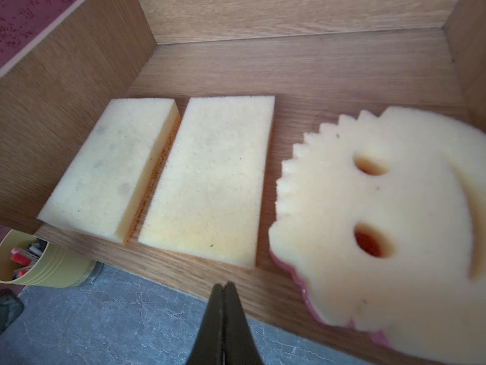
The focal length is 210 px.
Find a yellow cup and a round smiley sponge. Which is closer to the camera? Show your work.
Yellow cup: pixel (62, 268), depth ≈ 40.1 cm
Round smiley sponge: pixel (394, 228), depth ≈ 8.0 cm
Comparison: 8.0 < 40.1
Closer to the camera: round smiley sponge
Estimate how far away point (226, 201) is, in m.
0.123
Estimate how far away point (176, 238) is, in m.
0.118
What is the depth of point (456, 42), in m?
0.160
